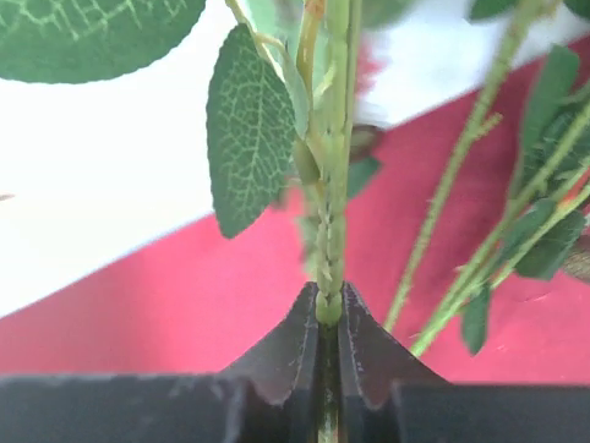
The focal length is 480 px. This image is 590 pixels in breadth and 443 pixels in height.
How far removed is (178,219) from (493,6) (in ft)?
0.722

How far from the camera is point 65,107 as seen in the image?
328 millimetres

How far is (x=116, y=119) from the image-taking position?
327 millimetres

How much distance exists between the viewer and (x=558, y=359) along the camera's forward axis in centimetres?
22.1

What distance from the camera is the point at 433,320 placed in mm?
246

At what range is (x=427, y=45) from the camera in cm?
22.6

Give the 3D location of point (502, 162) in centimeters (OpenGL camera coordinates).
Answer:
(9.8, 2.8, -21.7)

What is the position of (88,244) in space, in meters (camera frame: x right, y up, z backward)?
(-0.149, -0.017, -0.359)

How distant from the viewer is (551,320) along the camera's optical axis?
22.0cm

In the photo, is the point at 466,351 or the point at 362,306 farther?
the point at 466,351

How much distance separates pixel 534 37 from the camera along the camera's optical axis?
0.659ft

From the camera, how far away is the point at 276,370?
0.266ft

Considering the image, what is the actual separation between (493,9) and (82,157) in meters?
0.272

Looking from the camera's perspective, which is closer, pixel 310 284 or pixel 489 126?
pixel 310 284

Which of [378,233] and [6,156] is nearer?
[378,233]

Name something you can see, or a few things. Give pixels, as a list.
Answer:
- single held stem (331,169)

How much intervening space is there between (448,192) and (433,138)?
0.028m
